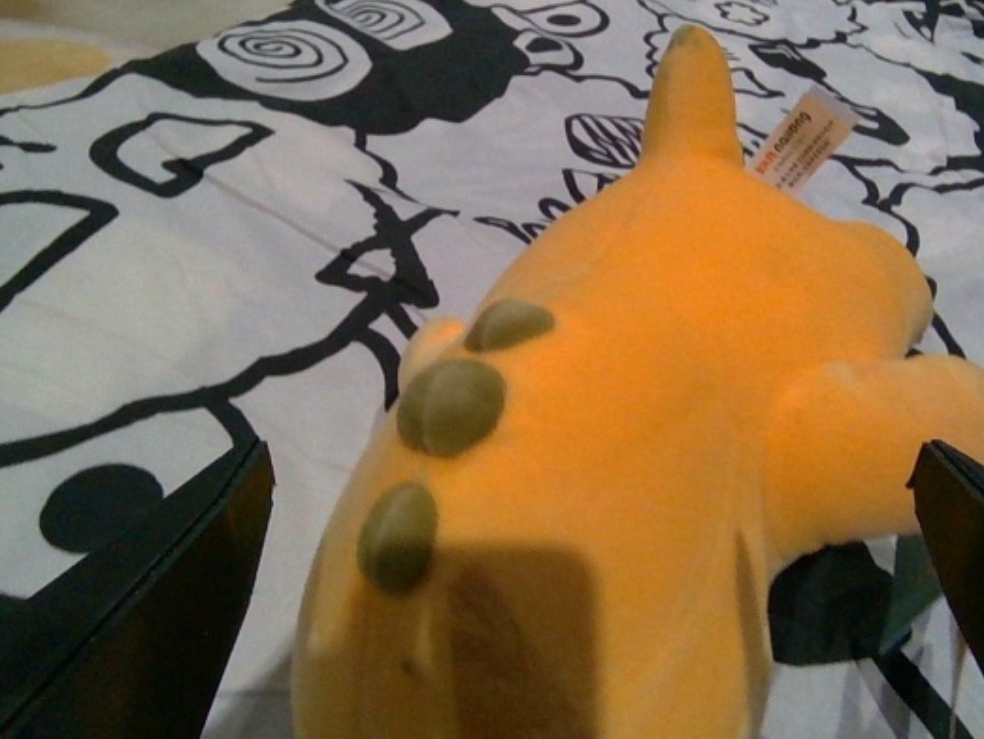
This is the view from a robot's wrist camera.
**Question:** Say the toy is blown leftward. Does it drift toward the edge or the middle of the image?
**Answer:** the middle

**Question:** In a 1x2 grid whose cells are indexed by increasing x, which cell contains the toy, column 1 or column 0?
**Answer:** column 1

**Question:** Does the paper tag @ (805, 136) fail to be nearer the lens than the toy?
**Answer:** yes

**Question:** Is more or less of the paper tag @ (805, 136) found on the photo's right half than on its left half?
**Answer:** more

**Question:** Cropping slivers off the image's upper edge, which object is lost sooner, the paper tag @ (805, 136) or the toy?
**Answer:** the paper tag

